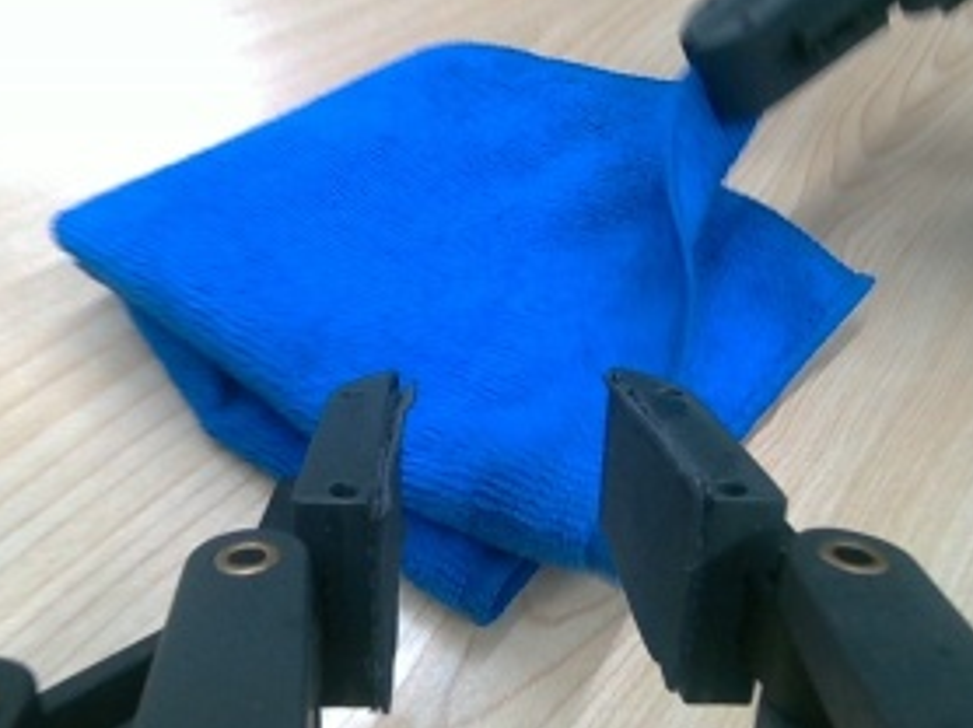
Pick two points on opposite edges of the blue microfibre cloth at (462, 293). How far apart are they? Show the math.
True span ≈ 13.4 cm
Edge pixels: (250, 461), (706, 101)
Span in the image = √((706 − 250)² + (461 − 101)²) = 581 px
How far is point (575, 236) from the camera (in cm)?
19.8
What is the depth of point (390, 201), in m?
0.20
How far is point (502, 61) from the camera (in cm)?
24.5
